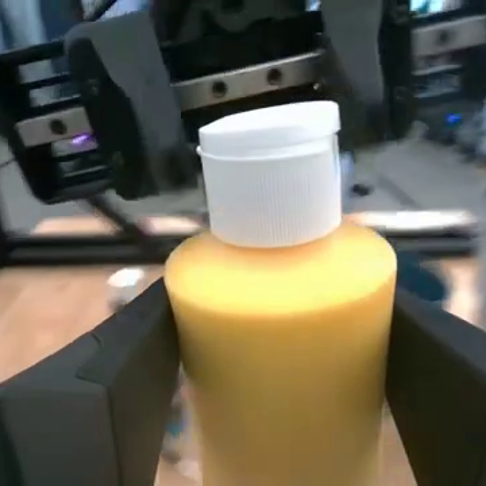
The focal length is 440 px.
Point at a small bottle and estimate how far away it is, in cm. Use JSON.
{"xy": [280, 281], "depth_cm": 8.1}
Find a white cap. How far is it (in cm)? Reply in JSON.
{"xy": [267, 150], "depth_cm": 7.7}
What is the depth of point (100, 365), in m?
0.064
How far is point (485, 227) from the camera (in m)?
0.346
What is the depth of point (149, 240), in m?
0.607
